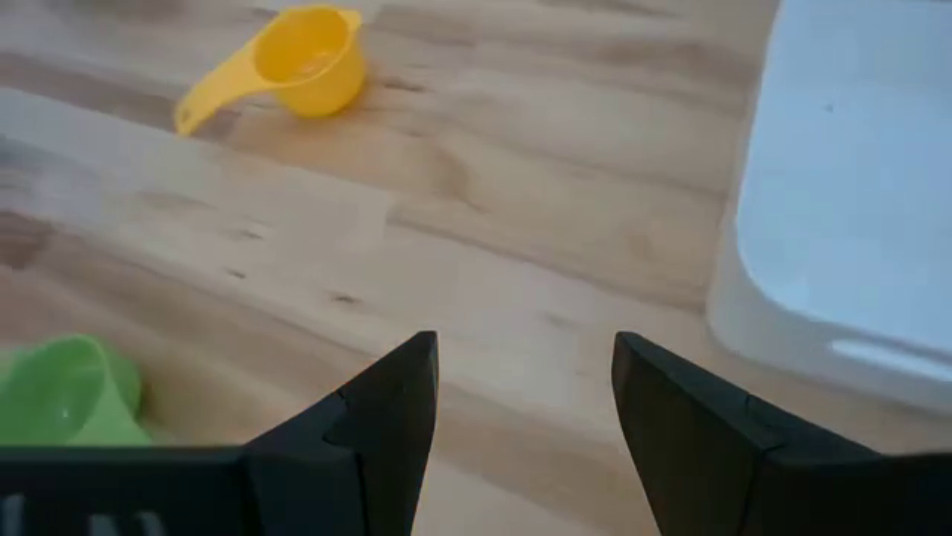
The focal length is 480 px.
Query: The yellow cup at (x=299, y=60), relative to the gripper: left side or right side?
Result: left
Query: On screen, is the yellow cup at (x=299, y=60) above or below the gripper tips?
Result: above
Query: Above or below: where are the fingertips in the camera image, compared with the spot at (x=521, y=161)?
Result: below
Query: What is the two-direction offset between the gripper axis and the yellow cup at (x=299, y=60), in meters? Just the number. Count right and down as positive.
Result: -0.140, -0.077
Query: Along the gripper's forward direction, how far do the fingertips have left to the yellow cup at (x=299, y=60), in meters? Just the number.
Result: 0.273
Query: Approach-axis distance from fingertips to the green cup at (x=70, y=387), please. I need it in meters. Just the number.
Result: 0.138
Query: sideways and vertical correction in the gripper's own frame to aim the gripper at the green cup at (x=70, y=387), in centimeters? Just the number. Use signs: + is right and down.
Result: -24.8, 10.3
